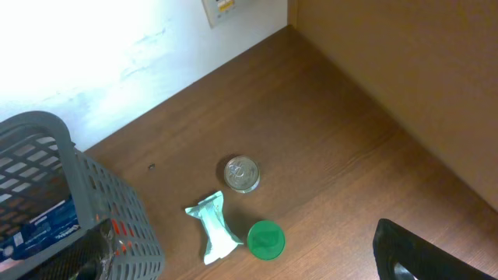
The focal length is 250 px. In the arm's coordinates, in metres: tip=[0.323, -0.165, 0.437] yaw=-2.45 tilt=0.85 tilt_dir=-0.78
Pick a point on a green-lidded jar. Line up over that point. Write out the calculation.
Green-lidded jar: at (265, 236)
Going straight down, the gripper lands at: (271, 245)
Gap right in the image ≈ -0.008 m
Gap up in the image ≈ 0.015 m
Image right, in the arm's axes = (cos(yaw), sin(yaw)) = (cos(-2.45), sin(-2.45)) = (-0.770, -0.638)
Image up, in the arm's axes = (-sin(yaw), cos(yaw)) = (0.638, -0.770)
Move = gap right × image right + gap up × image up = -0.008 × (-0.770, -0.638) + 0.015 × (0.638, -0.770) = (0.016, -0.006) m
Goal = tip + move = (0.323, -0.165) + (0.016, -0.006) = (0.339, -0.171) m
Distance to move = √(0.016² + (-0.006)²) = 0.017 m
Already lined up (within 0.02 m)? 0.017 < 0.02, so yes
